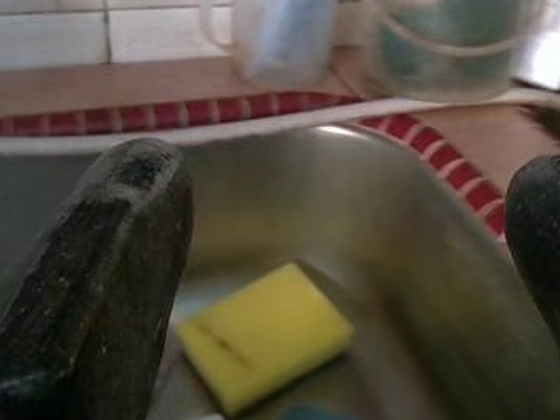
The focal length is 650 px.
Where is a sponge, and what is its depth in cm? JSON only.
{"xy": [275, 331], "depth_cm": 39.8}
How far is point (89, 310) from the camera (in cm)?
6.3
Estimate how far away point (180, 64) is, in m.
0.429
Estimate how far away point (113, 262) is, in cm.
6.8
